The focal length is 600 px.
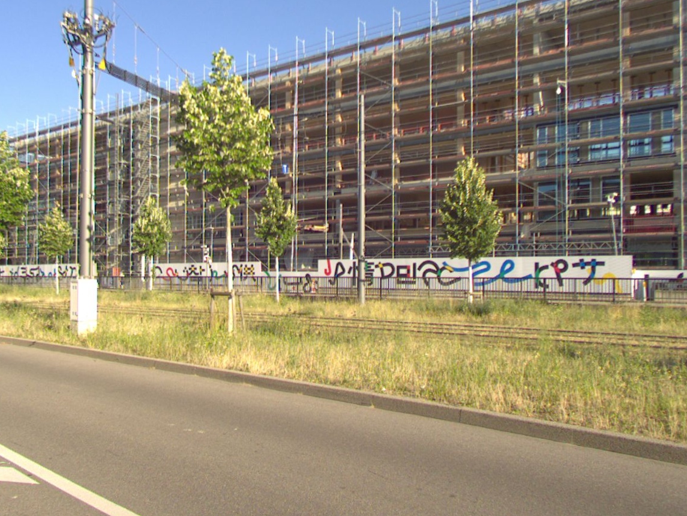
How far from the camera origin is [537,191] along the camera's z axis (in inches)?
1754

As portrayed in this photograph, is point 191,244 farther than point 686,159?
Yes

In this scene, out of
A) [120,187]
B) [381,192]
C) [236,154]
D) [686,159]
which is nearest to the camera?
[236,154]

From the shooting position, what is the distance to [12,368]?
877cm

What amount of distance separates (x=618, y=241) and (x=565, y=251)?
3.85m

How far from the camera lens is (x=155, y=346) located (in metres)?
9.36

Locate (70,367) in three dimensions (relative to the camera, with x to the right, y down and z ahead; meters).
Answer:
(-4.35, 1.70, 9.03)

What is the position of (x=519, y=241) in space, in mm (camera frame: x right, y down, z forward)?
(11858, -1055, 43529)

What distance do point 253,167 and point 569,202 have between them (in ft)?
113

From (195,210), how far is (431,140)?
2610cm

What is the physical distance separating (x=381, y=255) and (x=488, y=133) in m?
11.9

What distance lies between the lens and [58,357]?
1003cm

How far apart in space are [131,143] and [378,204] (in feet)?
91.7

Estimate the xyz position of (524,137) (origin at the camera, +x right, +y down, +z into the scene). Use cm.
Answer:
(1327, -878, 4758)

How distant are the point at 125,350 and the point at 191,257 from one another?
2068 inches

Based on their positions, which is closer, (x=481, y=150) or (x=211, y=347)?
(x=211, y=347)

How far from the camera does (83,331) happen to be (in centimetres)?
1202

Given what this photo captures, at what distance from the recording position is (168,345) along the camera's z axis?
1090 centimetres

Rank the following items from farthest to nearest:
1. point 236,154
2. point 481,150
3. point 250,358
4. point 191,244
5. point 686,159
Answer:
point 191,244, point 481,150, point 686,159, point 236,154, point 250,358

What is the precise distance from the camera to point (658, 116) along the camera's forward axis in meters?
41.1

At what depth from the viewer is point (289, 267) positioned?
179 feet

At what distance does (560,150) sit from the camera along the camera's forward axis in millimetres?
41767

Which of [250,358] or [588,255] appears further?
[588,255]
